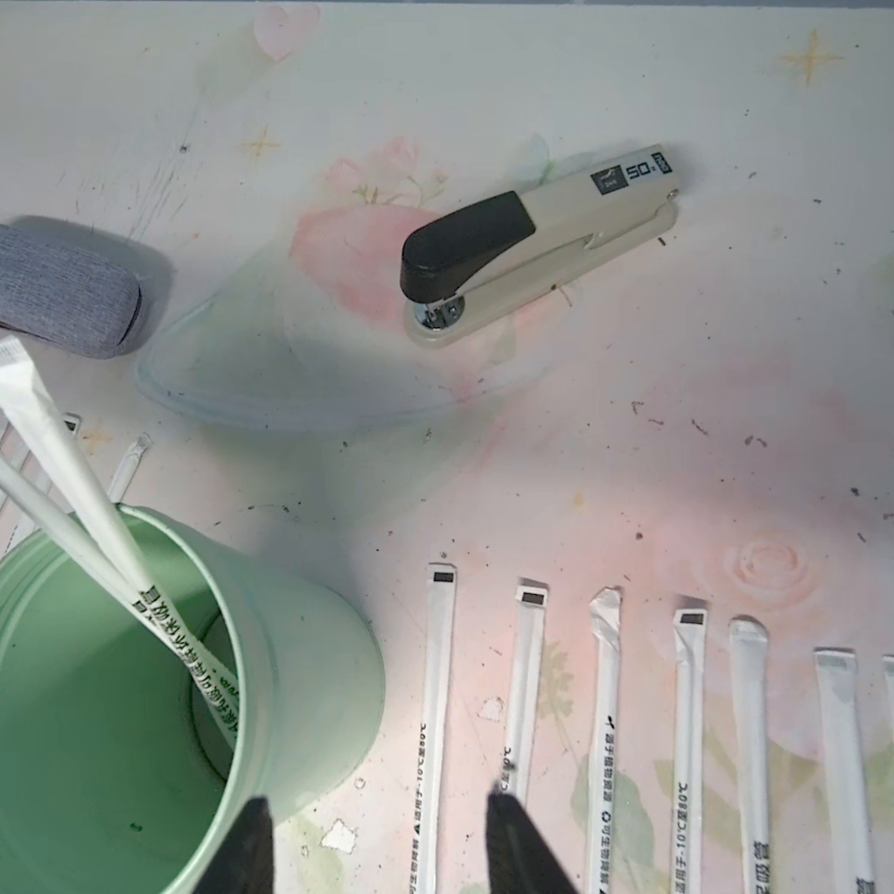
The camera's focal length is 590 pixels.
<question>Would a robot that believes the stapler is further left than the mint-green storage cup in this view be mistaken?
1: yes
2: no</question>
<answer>1</answer>
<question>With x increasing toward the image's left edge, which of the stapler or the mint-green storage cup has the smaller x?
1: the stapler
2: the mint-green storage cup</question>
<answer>1</answer>
